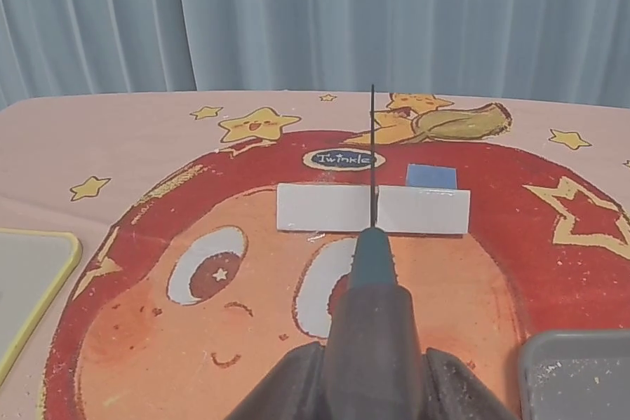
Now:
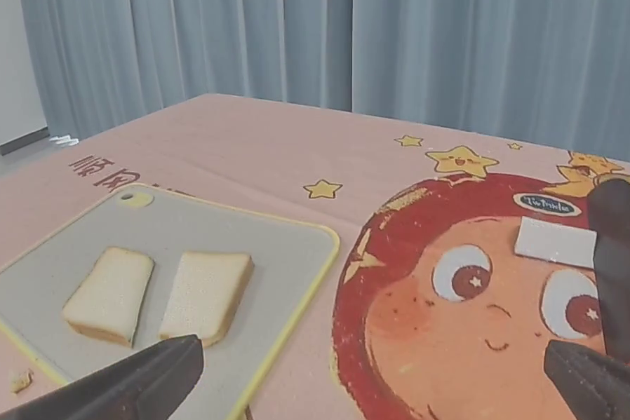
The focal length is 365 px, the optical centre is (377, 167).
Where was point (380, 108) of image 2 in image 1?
[224, 80]
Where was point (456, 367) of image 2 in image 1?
[167, 396]
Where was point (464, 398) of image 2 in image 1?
out of view
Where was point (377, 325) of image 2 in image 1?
[92, 349]
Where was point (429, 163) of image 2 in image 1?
[218, 133]
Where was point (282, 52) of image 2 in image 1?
[116, 39]
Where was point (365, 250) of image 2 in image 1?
[106, 254]
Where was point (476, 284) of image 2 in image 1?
[220, 277]
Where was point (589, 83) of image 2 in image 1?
[438, 23]
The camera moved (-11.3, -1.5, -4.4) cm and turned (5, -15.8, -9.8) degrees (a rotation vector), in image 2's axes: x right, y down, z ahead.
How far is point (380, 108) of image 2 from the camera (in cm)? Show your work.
In image 1: (224, 80)
Lens distortion: too large to triangulate
Depth by eye ≈ 109.0 cm
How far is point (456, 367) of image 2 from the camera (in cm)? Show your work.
In image 1: (167, 396)
Lens distortion: too large to triangulate
Depth by eye ≈ 18.5 cm
